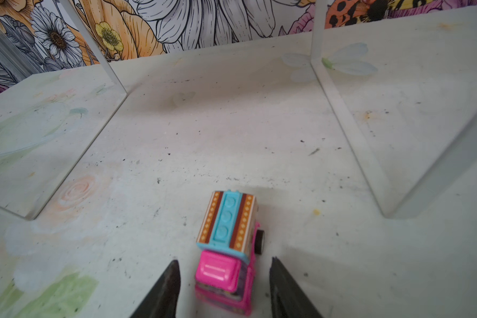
The pink truck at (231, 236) sits 2cm from the gripper's fingertips.
